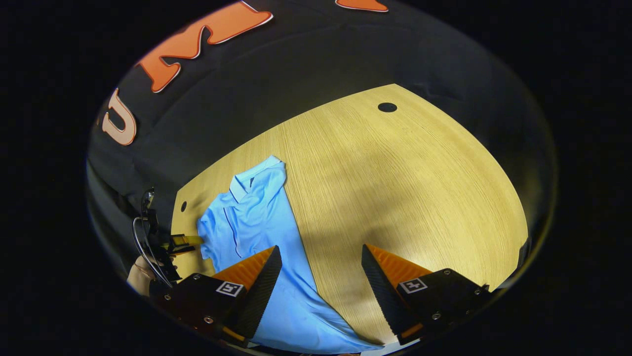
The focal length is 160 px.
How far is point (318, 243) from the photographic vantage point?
254 millimetres

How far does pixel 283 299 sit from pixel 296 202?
0.721 ft

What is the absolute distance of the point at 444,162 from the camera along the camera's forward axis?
23.2 cm

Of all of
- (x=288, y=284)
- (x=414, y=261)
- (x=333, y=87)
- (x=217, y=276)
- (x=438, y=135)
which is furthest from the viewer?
(x=333, y=87)

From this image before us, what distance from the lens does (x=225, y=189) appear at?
0.427m

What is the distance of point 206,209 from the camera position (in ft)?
1.372

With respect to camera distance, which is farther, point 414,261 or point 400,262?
point 414,261

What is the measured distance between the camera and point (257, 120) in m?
0.448

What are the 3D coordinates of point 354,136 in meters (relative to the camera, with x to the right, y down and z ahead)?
(0.088, -0.121, 0.350)

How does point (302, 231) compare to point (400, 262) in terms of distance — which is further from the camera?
point (302, 231)

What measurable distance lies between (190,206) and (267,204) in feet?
1.390

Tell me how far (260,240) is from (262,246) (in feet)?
0.049

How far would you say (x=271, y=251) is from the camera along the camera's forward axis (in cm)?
13.4

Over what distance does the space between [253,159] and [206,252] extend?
1.133 feet

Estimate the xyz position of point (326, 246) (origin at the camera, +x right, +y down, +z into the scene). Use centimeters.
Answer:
(1.6, 12.3, 24.5)

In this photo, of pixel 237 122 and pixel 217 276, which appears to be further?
pixel 237 122

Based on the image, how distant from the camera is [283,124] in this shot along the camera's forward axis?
1.611 feet

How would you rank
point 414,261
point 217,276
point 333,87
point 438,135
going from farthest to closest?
point 333,87
point 438,135
point 414,261
point 217,276

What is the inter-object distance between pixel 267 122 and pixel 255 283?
0.508 metres

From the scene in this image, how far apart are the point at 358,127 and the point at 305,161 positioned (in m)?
0.161

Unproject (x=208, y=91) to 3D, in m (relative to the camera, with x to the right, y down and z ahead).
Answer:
(-0.277, -0.260, 0.267)

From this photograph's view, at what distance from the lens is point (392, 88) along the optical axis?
1.316 feet

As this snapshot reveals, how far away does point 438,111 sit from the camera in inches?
11.36
